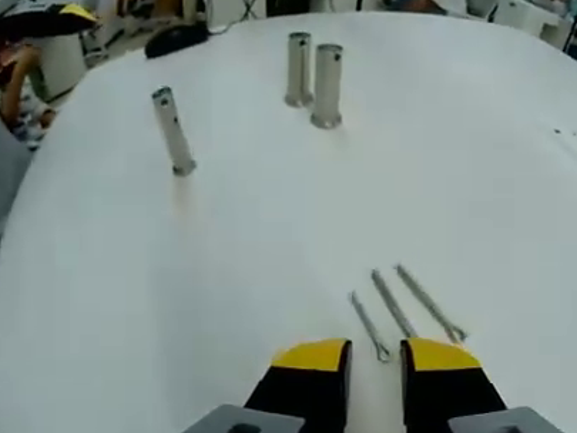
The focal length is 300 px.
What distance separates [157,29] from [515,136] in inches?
181.93

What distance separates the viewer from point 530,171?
0.614 feet

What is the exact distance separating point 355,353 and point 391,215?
8.5 cm

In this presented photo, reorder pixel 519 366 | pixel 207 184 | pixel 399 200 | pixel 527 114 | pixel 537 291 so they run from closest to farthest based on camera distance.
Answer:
pixel 519 366 < pixel 537 291 < pixel 399 200 < pixel 207 184 < pixel 527 114

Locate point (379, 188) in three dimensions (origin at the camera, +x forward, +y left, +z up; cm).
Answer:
(18.6, -5.8, 1.8)

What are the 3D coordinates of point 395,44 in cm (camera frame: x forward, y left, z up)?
(37.5, -14.5, 25.6)

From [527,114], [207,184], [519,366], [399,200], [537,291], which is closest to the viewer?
[519,366]

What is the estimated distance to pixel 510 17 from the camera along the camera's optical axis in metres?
1.966

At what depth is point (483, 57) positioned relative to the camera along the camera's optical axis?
1.191ft

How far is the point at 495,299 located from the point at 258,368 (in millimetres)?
125

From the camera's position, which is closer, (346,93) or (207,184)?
(207,184)

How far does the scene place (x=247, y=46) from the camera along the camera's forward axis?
1.257ft

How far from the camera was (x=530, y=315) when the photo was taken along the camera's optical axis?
0.117 m

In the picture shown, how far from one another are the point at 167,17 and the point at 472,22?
14.573 ft

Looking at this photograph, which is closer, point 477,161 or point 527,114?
point 477,161

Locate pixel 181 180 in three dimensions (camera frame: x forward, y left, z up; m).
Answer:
(0.206, 0.078, 0.025)

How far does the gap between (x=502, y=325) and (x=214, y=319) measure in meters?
0.145

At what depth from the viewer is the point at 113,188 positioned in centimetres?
20.9

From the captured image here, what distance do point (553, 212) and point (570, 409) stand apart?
0.476ft

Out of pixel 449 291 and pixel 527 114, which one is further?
pixel 527 114

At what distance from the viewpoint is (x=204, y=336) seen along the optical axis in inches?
5.32

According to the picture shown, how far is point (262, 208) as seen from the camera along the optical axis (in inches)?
7.20

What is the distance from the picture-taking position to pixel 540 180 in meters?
0.180
